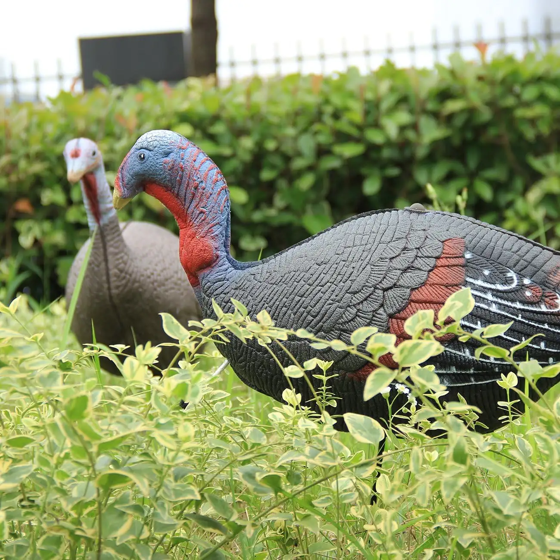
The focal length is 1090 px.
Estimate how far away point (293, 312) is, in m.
1.474
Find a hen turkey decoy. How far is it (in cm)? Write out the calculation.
Pixel: (122, 269)
Endpoints: (79, 139), (158, 366)
Apparent size = sqrt((158 - 79)^2 + (366 - 139)^2) = 240 px
Actual size: about 45.0 cm
Depth = focal length * actual size / apparent size = 1090 * 45.0 / 240 = 204.4 cm
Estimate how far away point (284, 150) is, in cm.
297.4
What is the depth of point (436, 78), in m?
2.943
